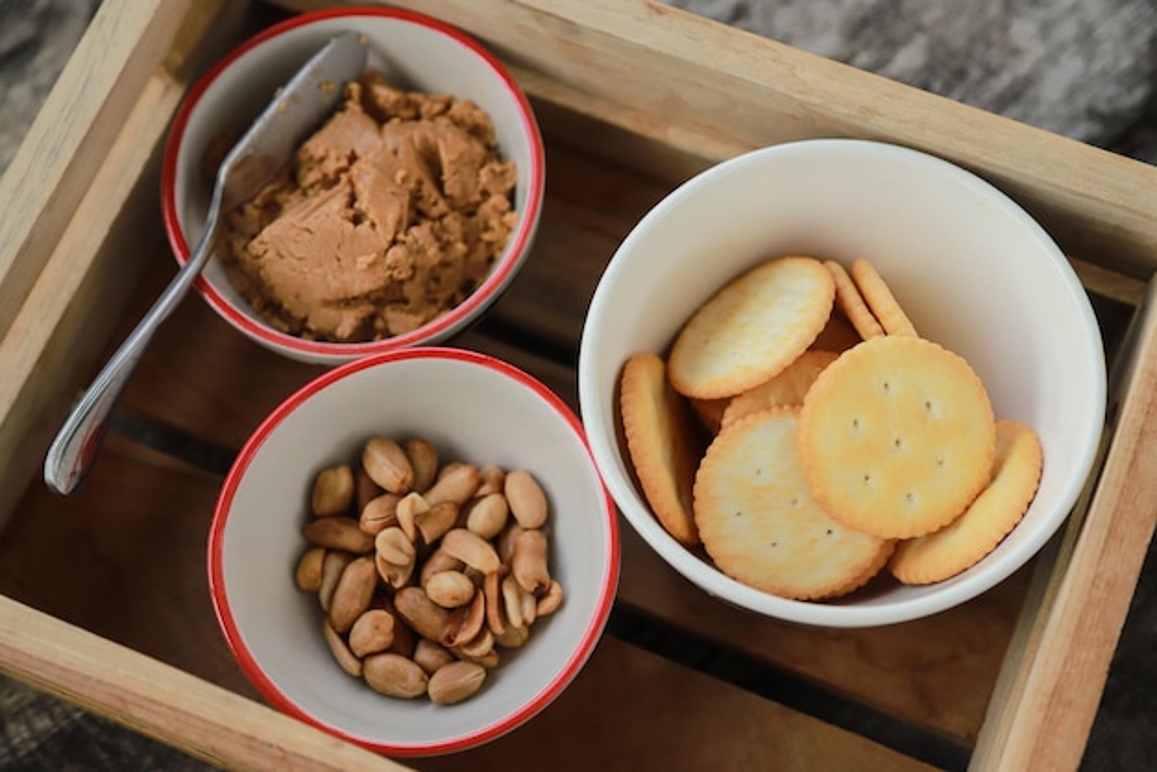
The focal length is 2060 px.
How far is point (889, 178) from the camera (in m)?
0.52
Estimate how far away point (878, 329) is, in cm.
52.7
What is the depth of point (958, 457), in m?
0.51
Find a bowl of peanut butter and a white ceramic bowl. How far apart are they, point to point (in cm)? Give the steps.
Bowl of peanut butter: at (365, 189), depth: about 54.6 cm
White ceramic bowl: at (930, 277), depth: about 54.0 cm
Difference across the image: about 15.1 cm
Depth difference = 54.6 - 54.0 = 0.6 cm
Total distance = sqrt(difference across the image^2 + depth difference^2) = sqrt(15.1^2 + 0.6^2) = 15.1 cm
